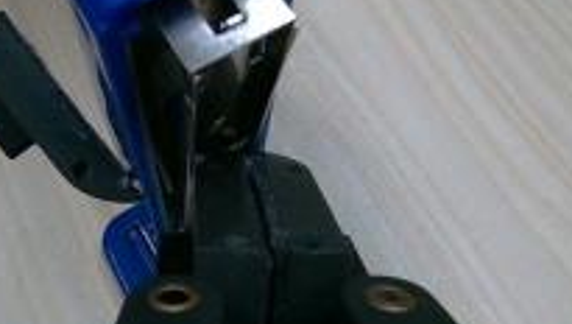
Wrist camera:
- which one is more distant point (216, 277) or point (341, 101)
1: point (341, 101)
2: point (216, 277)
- 1
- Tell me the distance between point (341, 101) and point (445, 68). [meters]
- 0.04 m
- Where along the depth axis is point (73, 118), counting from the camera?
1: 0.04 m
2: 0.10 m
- 2
